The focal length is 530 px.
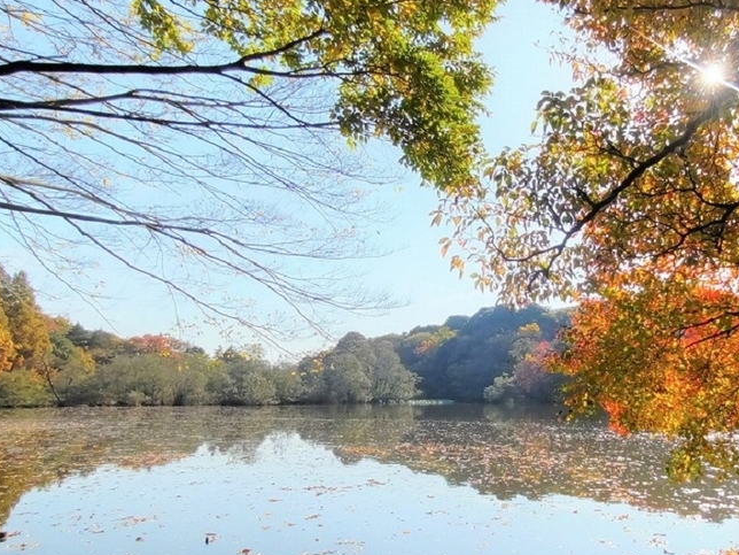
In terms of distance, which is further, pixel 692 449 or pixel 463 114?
pixel 692 449

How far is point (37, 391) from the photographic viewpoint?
37.3m

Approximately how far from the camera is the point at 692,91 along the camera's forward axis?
10.4 feet

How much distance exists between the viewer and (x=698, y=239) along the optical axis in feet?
12.0

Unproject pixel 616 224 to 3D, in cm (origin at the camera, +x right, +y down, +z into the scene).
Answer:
(197, -42, 389)

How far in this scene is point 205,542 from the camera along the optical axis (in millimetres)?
9547

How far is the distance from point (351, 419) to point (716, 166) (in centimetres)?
3017

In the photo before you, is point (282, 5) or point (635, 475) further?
point (635, 475)

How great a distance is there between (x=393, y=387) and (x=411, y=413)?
28.5 ft

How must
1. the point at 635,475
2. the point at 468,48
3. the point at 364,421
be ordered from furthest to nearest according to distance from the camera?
the point at 364,421, the point at 635,475, the point at 468,48

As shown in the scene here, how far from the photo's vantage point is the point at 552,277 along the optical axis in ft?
12.8

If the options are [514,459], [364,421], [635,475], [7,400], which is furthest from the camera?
[7,400]

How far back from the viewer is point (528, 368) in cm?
3820

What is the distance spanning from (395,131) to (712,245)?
2518 mm

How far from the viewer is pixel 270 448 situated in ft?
68.3

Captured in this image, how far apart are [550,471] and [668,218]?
40.9 feet

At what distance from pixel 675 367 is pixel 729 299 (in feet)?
3.37

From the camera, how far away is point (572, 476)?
13490 millimetres

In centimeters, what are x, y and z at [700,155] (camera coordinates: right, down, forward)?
(263, -97, 378)

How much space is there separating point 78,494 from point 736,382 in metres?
13.8

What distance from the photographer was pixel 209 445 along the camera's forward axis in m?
21.6

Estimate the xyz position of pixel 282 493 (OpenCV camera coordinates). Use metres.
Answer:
(-1.82, 5.18, 13.28)

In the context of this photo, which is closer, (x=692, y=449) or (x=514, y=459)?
(x=692, y=449)
